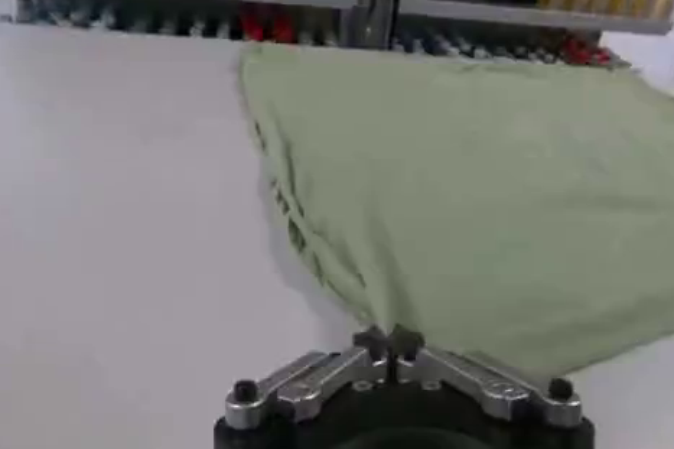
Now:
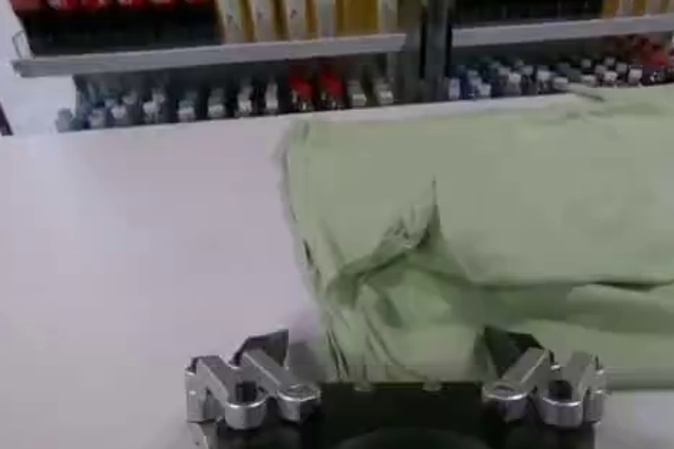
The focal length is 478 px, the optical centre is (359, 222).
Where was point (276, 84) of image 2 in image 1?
[229, 24]
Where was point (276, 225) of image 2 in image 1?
[210, 118]
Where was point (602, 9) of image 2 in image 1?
[538, 0]
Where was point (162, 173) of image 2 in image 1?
[116, 70]
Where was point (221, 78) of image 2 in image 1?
[173, 11]
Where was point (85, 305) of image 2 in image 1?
[51, 150]
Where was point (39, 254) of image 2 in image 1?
[9, 113]
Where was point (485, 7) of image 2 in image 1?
out of view
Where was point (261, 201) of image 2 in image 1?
[201, 100]
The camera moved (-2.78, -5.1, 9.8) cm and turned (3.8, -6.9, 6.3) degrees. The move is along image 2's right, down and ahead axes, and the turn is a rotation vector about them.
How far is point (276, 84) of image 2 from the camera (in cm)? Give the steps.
Match in image 1: (229, 24)
Lens distortion: small
Corrected for the turn = (229, 24) rotated by (-3.8, 6.9, -6.3) degrees = (273, 76)
Disparity in y = 76 - 84 = -8 px, too small to triangulate
Estimated depth ≈ 130.4 cm
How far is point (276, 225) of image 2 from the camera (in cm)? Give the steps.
Match in image 1: (210, 118)
Lens distortion: small
Corrected for the turn = (210, 118) rotated by (-3.8, 6.9, -6.3) degrees = (264, 166)
Disparity in y = 166 - 225 = -59 px
Pixels from centre = 166 - 222 = -56 px
Depth = (focal length × move down - pixels from centre × move ahead) / disparity = (478 × (-5.1) - (-56) × 9.8) / (-59) = (-2437.8 - (-548.8)) / (-59) = -1889 / (-59) = 32.0 cm
